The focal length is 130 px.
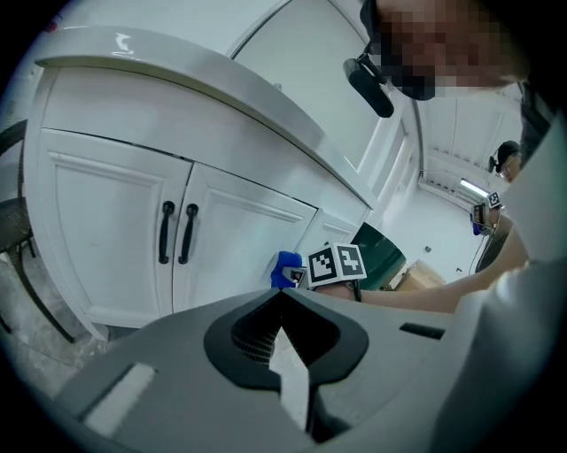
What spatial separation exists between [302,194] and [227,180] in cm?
16.7

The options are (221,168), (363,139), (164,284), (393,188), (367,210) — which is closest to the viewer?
(221,168)

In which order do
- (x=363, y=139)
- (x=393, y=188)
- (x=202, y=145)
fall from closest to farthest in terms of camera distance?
(x=202, y=145)
(x=363, y=139)
(x=393, y=188)

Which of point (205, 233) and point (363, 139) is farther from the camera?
point (363, 139)

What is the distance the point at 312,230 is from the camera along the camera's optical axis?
1.257 ft

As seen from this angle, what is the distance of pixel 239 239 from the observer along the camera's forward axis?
0.903 feet

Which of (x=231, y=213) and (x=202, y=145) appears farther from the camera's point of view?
(x=231, y=213)

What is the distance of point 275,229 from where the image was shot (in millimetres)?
315

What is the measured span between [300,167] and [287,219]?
12.3cm

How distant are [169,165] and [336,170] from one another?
324 millimetres

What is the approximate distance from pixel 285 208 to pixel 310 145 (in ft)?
0.457

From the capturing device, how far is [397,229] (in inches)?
101.35

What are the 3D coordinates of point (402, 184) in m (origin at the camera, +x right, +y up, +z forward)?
(2.880, 0.941, 2.514)

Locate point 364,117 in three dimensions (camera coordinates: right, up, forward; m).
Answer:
(0.949, 1.239, 1.164)

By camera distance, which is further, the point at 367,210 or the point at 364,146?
the point at 364,146

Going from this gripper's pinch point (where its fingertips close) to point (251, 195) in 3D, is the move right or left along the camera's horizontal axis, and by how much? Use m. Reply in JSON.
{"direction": "left", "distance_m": 0.067}

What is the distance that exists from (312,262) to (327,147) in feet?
0.760

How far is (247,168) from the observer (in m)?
0.212

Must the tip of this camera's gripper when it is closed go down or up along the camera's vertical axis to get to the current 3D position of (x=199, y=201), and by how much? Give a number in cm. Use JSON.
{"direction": "up", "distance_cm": 9.0}

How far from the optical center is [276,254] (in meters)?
0.364

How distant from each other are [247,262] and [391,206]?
3663 mm

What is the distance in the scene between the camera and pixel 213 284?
29.4 cm

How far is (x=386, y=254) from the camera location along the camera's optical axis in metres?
0.653

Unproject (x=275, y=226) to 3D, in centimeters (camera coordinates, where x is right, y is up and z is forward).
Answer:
(-1.8, -0.8, 31.1)

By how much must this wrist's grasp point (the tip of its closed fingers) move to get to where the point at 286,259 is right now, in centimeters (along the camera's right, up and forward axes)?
(0.2, -4.1, 23.1)

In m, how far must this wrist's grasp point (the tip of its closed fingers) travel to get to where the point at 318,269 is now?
0.130

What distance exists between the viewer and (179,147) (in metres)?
0.143
